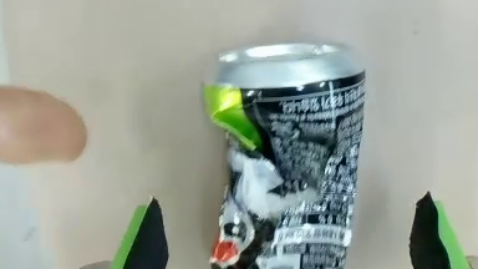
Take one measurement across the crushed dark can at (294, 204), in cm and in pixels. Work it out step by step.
Real size ≈ 4.2 cm
Opposite edges: (223, 204), (354, 204)
Size in pixels = 354 − 223 = 131 px
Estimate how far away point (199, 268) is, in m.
0.184
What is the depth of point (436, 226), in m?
0.122
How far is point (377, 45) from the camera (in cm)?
16.4
